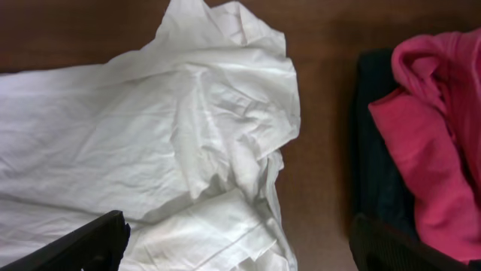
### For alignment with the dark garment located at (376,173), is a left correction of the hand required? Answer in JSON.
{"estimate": false}

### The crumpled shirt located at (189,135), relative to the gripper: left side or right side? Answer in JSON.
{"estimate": "left"}

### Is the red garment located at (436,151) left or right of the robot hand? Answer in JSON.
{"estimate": "right"}

